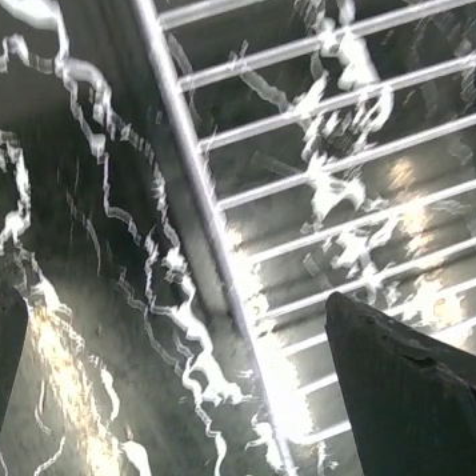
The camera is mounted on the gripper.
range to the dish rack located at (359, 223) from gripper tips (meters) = 0.16
